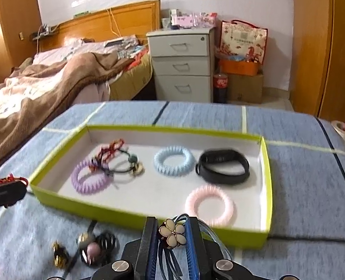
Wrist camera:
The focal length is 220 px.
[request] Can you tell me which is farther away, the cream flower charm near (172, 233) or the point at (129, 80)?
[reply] the point at (129, 80)
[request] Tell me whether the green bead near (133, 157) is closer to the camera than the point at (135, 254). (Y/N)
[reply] N
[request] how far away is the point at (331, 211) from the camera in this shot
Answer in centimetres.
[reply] 19.0 centimetres
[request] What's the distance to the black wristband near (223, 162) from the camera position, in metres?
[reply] 0.275 metres
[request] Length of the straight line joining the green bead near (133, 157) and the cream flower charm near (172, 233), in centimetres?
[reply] 18.8 centimetres
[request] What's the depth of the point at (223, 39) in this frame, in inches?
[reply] 56.9 inches
